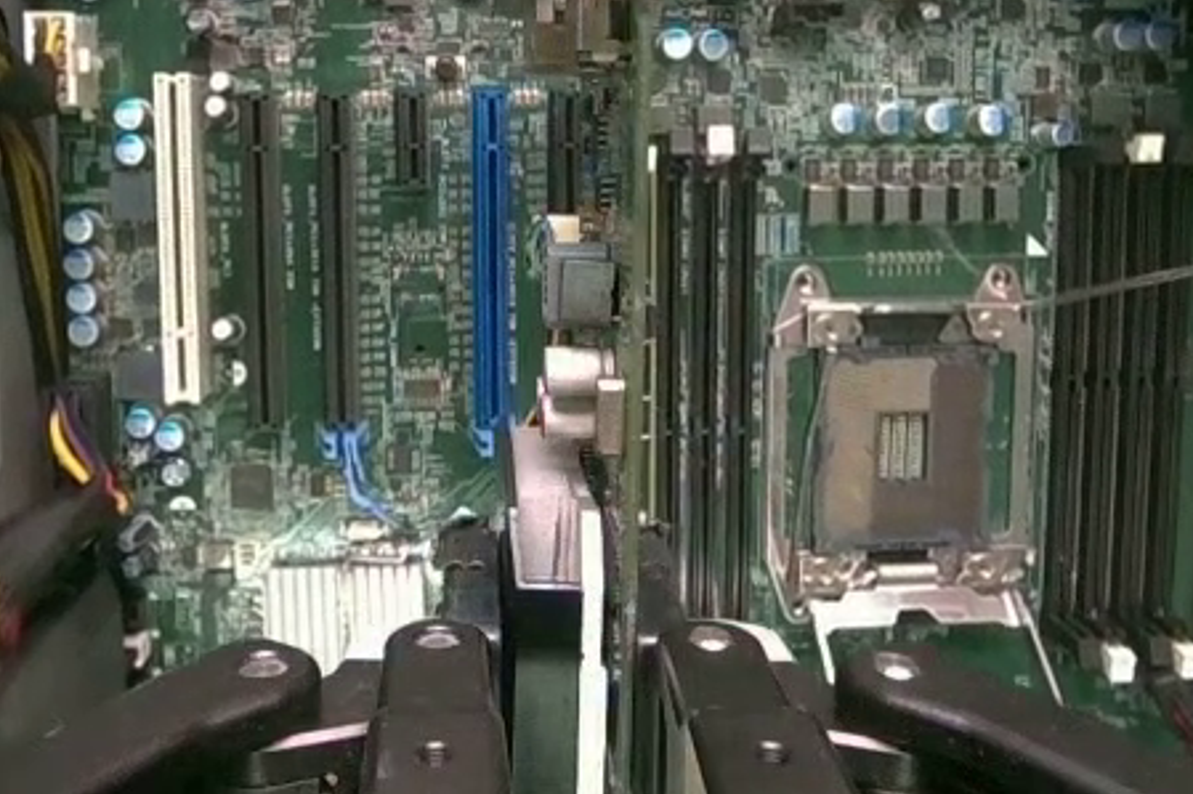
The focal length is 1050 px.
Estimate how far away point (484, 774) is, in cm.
8.2
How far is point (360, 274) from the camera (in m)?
0.285
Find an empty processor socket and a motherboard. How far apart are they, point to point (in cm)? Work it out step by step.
Empty processor socket: pixel (894, 442), depth: about 29.5 cm
Motherboard: pixel (386, 57), depth: about 28.1 cm
Difference across the image: about 17.7 cm
Depth difference = 29.5 - 28.1 = 1.4 cm
Straight-line distance = sqrt(difference across the image^2 + depth difference^2) = sqrt(17.7^2 + 1.4^2) = 17.8 cm
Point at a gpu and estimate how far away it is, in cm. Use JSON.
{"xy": [546, 598], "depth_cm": 12.4}
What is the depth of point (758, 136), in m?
0.269
